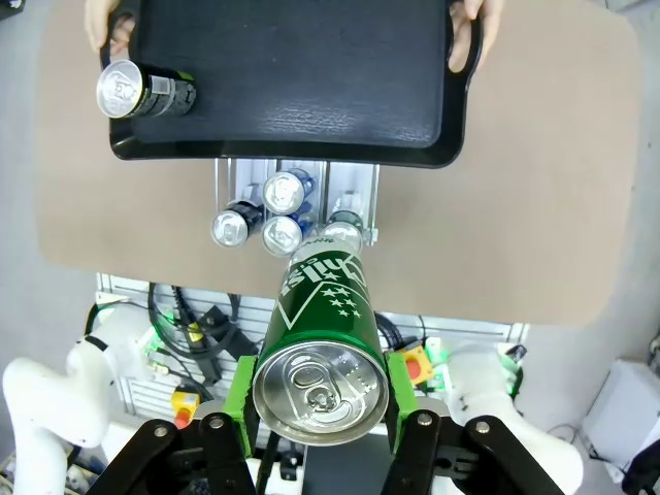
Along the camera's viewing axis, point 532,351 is 158.2 cm out.
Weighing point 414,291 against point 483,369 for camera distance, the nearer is point 414,291.
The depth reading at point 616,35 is 43.4 cm.
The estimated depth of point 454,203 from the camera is 56.2 cm.
